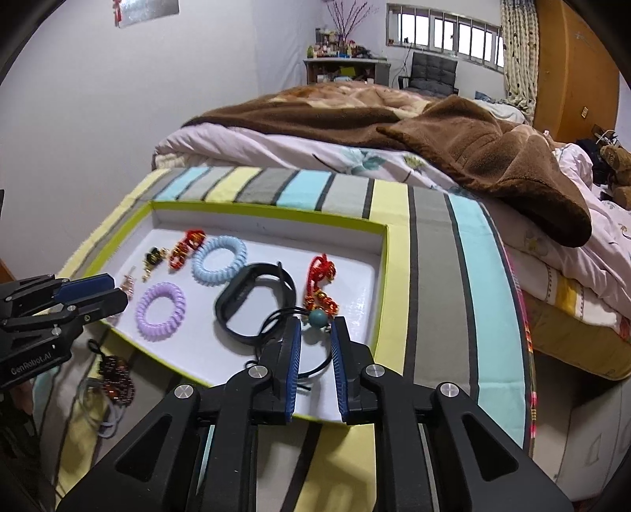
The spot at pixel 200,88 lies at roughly 1093 mm from the camera.
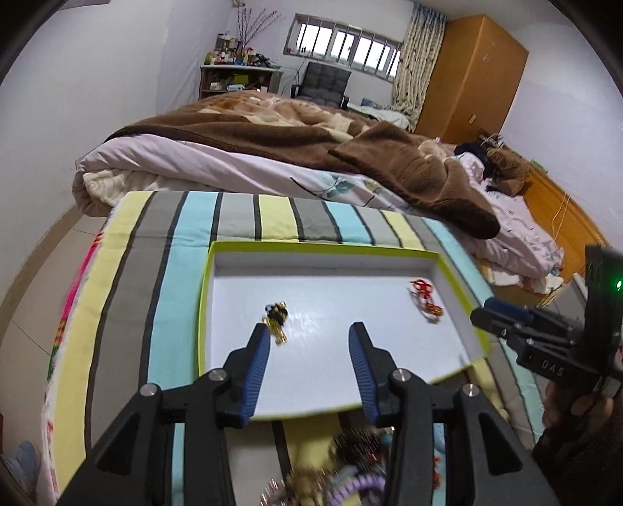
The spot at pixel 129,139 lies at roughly 400 mm from the camera.
